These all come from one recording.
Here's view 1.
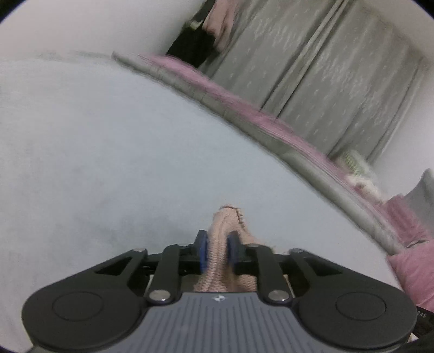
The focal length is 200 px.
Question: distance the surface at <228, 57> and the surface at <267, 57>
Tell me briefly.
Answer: approx 0.49 meters

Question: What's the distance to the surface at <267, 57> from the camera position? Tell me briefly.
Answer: Depth: 1.95 meters.

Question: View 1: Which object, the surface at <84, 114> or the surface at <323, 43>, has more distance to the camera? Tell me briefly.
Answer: The surface at <323, 43>, I'd say.

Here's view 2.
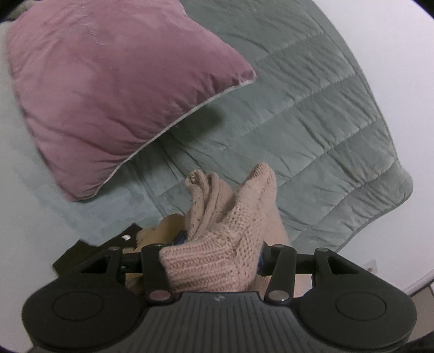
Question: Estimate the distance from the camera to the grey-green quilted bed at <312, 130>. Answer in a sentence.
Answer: That's 0.46 meters.

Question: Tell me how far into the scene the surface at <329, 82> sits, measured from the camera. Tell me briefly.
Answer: Roughly 0.43 meters.

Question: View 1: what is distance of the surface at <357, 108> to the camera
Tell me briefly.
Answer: Somewhere near 1.80 meters.

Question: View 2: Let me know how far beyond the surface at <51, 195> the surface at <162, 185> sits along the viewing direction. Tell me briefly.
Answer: About 0.17 meters further away.

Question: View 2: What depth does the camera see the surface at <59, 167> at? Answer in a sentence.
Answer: It's 0.24 meters away.

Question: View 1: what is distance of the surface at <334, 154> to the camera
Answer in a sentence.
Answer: It's 2.05 meters away.

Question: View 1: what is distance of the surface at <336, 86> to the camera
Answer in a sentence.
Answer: Its depth is about 1.81 meters.

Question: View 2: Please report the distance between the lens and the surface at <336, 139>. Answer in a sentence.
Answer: It's roughly 0.44 meters from the lens.

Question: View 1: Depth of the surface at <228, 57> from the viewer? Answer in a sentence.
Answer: Its depth is about 2.10 meters.

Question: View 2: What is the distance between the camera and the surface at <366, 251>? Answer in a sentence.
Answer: It's roughly 0.58 meters from the lens.

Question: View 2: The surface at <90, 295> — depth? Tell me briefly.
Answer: Looks like 0.05 meters.

